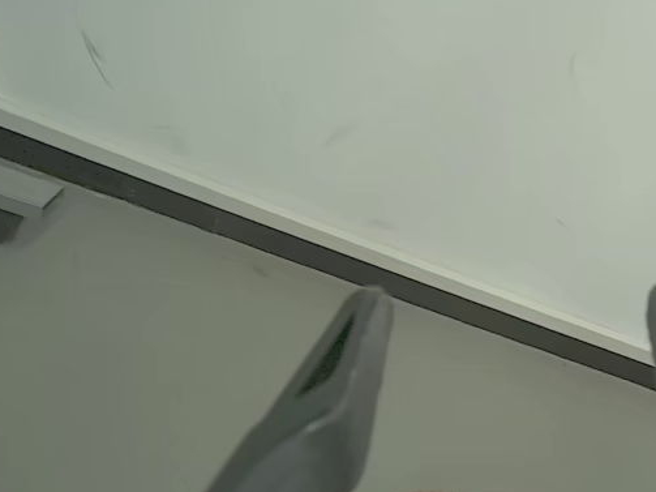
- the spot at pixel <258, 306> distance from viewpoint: 79.2cm
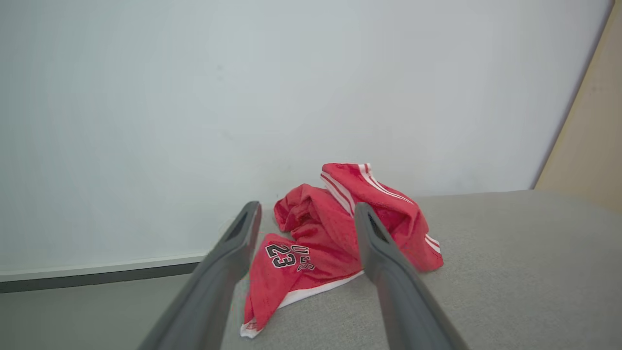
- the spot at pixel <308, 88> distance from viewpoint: 61.9cm
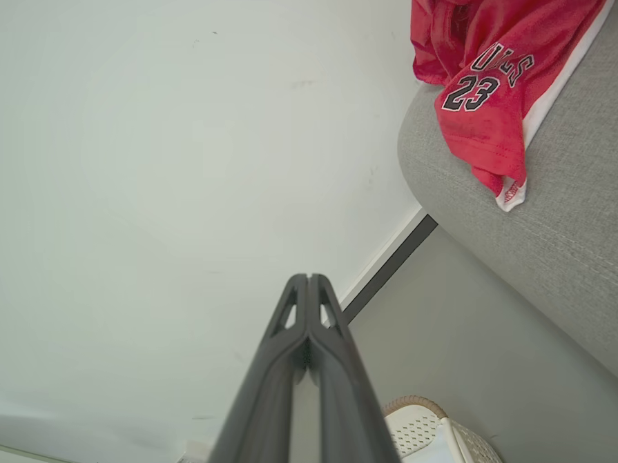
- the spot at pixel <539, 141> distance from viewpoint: 22.7cm
